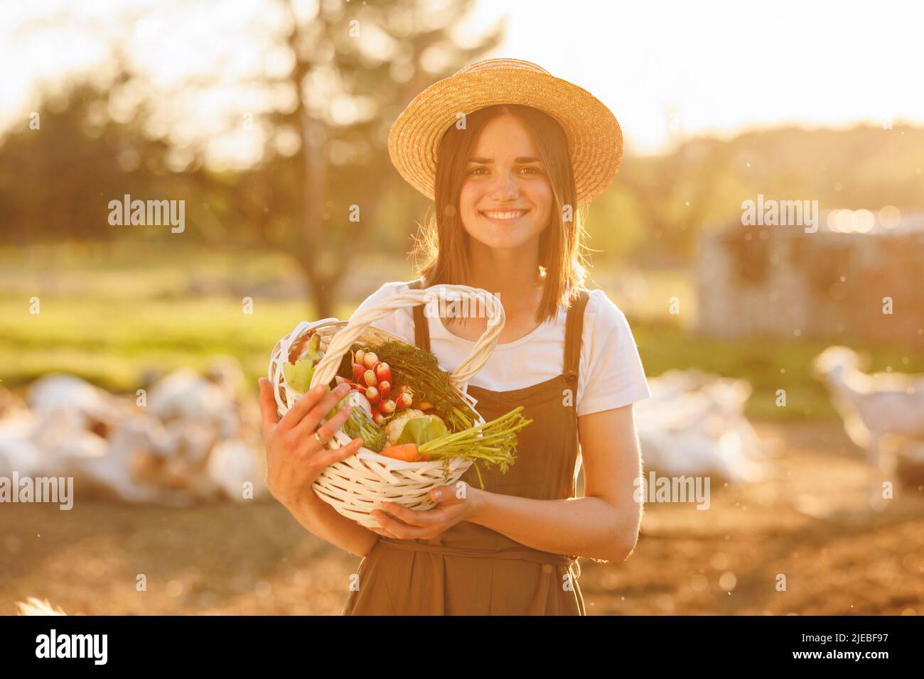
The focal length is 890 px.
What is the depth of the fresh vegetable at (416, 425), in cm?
199.9
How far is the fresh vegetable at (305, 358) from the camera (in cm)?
202.0
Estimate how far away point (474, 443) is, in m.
1.915
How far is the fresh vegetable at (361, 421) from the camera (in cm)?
196.0
